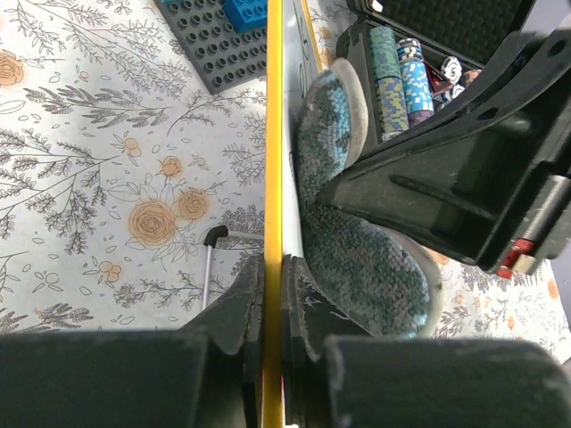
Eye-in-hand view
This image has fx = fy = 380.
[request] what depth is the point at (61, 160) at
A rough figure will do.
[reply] About 12 inches
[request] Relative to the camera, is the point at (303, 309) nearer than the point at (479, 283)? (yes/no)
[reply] Yes
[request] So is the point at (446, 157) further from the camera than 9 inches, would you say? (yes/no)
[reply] No
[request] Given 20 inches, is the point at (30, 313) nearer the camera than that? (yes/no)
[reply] Yes
